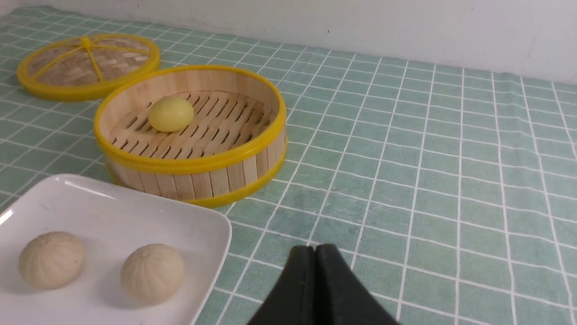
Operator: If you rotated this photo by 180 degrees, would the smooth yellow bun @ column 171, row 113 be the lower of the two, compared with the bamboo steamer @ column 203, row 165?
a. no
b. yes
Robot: b
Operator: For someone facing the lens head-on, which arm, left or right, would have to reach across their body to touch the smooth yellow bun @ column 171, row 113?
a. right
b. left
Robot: b
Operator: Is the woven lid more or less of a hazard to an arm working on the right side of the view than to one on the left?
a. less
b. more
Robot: a
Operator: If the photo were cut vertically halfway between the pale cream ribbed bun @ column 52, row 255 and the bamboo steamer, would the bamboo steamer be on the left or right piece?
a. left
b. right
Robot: b
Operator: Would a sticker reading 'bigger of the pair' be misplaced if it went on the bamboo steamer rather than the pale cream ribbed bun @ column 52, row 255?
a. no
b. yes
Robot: a
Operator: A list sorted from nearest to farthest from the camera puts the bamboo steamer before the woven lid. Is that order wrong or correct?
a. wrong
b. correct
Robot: b
